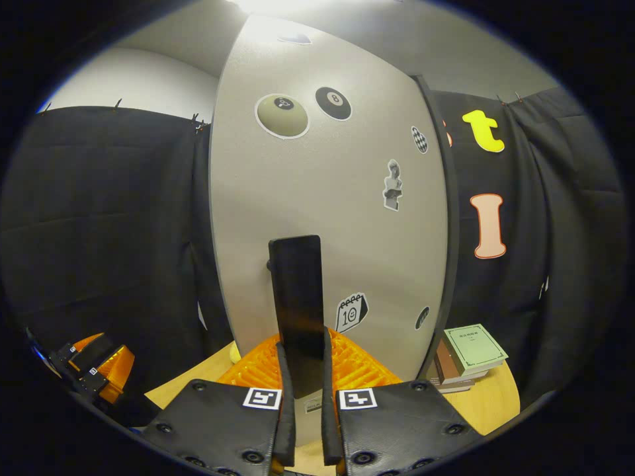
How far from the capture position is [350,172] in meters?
0.177

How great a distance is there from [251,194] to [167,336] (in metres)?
1.154

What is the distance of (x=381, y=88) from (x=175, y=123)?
4.146ft

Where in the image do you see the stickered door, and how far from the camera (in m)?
(335, 218), 0.170 m

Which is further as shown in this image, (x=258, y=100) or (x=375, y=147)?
(x=375, y=147)

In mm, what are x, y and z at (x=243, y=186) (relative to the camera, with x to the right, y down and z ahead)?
(-47, -38, 126)

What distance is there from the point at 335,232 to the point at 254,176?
80 millimetres

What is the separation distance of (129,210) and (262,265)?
3.922 ft

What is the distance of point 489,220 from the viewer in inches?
23.90

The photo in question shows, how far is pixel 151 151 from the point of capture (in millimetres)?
821

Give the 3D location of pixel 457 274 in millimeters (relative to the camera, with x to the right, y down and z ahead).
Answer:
(528, 149, 661)

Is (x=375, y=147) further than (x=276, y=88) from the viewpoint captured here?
Yes

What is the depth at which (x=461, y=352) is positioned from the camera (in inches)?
17.05

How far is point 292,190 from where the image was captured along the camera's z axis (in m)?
0.147

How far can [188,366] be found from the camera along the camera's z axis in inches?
31.12

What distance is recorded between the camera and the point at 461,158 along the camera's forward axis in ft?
2.035

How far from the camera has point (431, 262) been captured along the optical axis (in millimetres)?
281

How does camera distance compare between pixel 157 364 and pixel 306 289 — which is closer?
pixel 306 289
